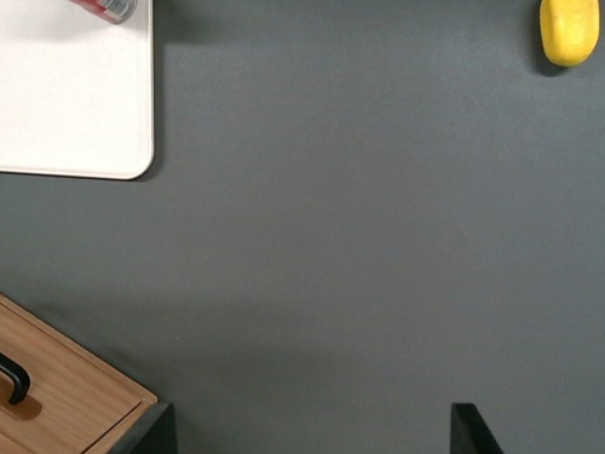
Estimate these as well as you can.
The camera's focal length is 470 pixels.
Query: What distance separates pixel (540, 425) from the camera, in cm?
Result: 51
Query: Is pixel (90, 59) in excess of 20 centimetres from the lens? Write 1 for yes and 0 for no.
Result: 1
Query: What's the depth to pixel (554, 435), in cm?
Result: 51
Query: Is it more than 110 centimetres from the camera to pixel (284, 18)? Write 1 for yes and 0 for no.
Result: 0
